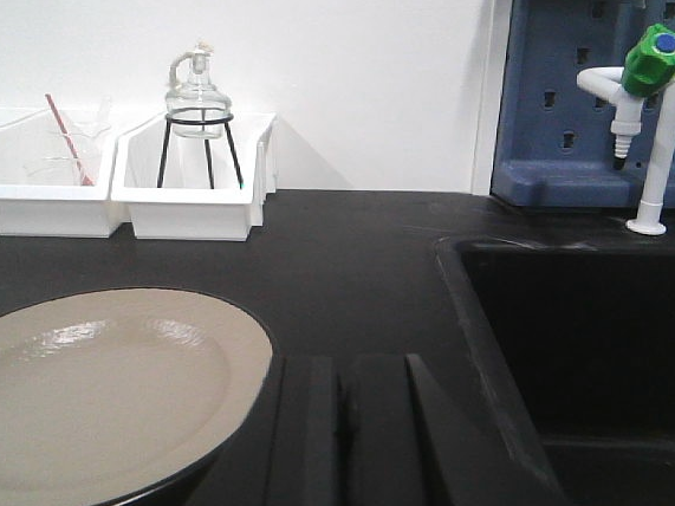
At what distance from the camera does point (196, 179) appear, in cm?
It's roughly 78.1 cm from the lens.
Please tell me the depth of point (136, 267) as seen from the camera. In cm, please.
Its depth is about 62.5 cm.
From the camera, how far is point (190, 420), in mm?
The depth is 353 mm.
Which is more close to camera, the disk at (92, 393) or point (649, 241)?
Looks like the disk at (92, 393).
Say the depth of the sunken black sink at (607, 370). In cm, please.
About 71.8 cm from the camera.
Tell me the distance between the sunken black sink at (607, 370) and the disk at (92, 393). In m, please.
Somewhere around 0.594 m.
